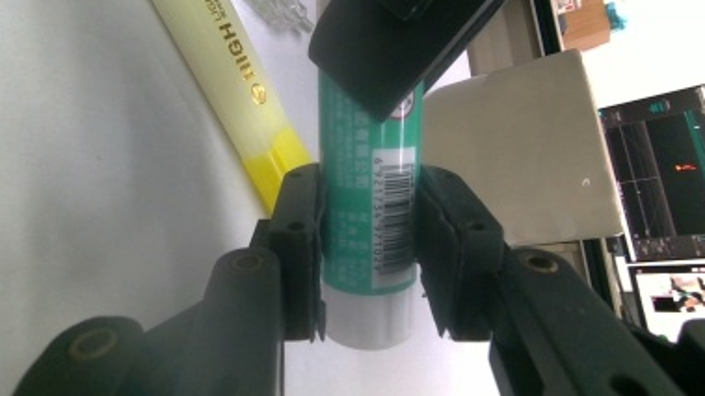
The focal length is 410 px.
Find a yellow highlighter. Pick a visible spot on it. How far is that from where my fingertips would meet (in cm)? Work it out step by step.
Where the fingertips would meet: at (364, 195), depth ≈ 11.2 cm
Yellow highlighter: at (218, 52), depth ≈ 12.6 cm
Forward = object depth - fingertip depth = 12.6 - 11.2 = 1.4 cm
Right of the fingertips ≈ -4.4 cm
Down from the fingertips ≈ -4.4 cm
Straight-line distance = √(forward² + right² + down²) = √(1.4² + (-4.4)² + (-4.4)²) = 6.4 cm
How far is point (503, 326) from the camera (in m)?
0.066
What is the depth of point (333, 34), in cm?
6.6
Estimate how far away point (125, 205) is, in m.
0.108
